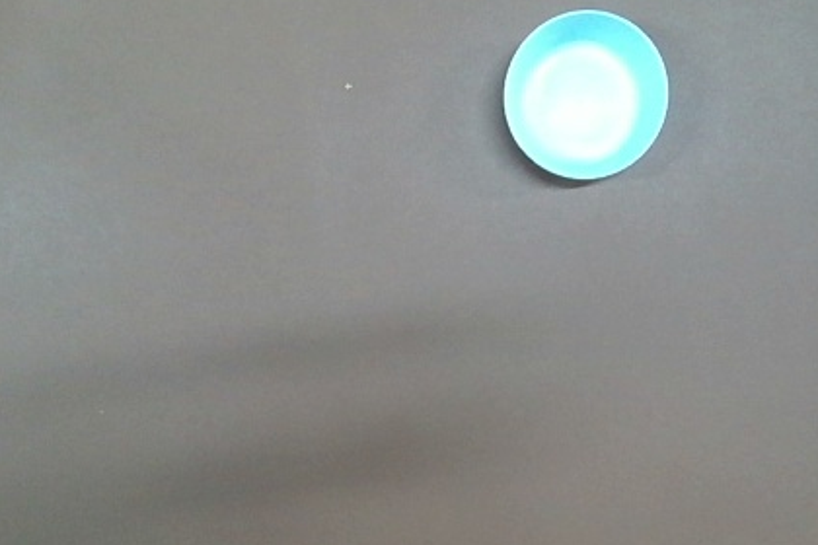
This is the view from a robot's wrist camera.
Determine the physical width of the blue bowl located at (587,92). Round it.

Close to 0.12 metres.

